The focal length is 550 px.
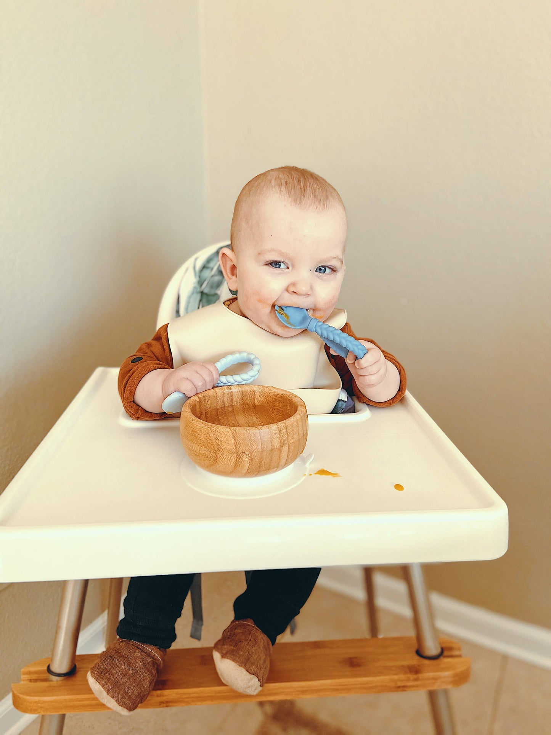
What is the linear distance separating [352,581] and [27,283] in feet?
3.68

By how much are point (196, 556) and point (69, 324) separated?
0.76 meters

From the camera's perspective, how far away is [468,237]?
116cm

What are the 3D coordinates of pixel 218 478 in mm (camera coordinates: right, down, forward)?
(-60, 117, 581)

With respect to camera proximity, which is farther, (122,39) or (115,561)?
(122,39)

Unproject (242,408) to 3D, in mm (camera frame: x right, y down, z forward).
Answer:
(-39, 48, 644)

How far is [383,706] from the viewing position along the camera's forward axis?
119 cm

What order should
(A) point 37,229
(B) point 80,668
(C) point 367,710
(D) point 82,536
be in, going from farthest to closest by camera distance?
(C) point 367,710 → (A) point 37,229 → (B) point 80,668 → (D) point 82,536

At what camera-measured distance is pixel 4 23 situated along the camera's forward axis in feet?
2.93

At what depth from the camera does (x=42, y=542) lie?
0.49 metres

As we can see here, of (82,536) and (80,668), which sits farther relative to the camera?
(80,668)

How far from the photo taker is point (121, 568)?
50cm

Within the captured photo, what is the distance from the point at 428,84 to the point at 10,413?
104cm

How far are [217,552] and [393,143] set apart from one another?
101 centimetres

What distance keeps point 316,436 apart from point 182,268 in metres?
0.47

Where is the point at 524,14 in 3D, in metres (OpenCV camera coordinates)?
(0.46, -0.65, 1.02)

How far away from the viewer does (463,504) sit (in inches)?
21.4

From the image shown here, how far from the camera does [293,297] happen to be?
754 mm

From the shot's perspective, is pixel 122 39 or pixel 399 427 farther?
pixel 122 39

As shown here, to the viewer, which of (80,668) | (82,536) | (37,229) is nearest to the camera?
(82,536)

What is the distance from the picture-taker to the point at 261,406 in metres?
0.64

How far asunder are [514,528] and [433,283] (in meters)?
0.58

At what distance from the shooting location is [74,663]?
713 millimetres
